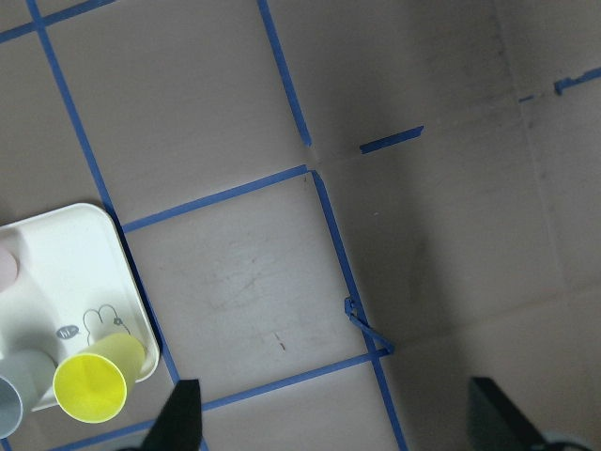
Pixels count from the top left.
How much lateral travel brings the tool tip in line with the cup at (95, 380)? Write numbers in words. twenty-four centimetres to the left
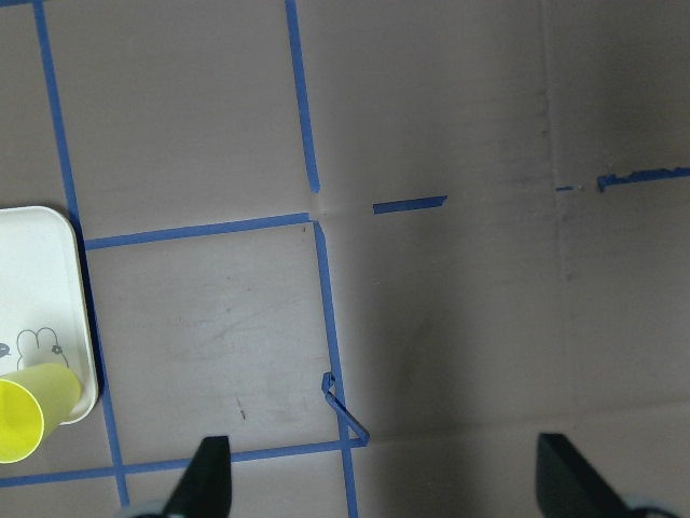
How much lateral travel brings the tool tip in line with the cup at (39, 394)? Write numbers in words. twenty-eight centimetres to the left
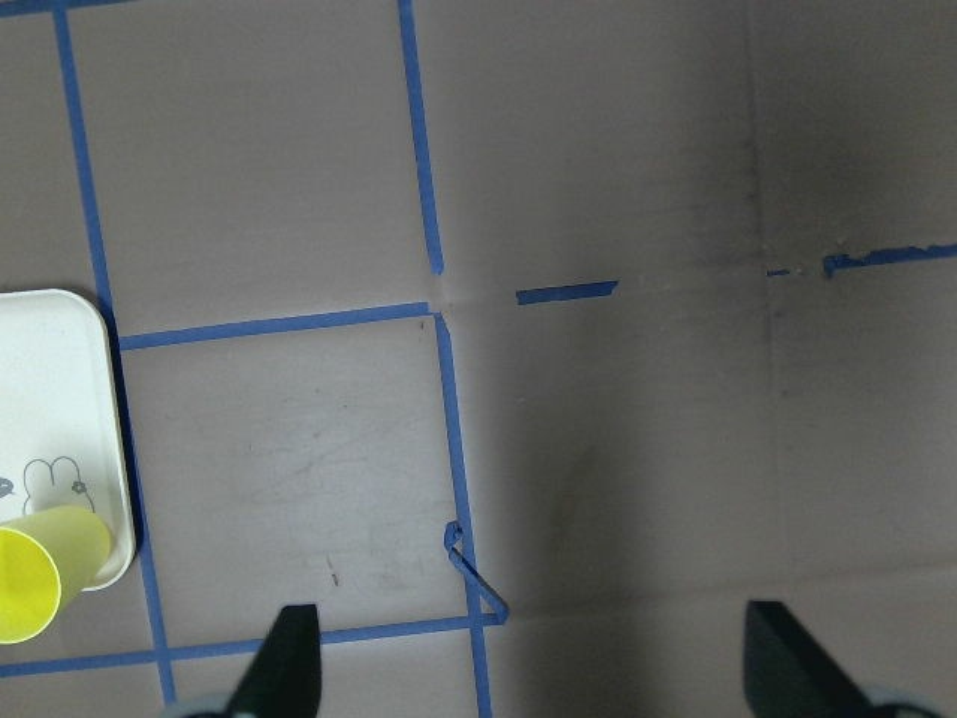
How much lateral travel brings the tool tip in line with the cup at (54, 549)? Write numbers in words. twenty-nine centimetres to the left
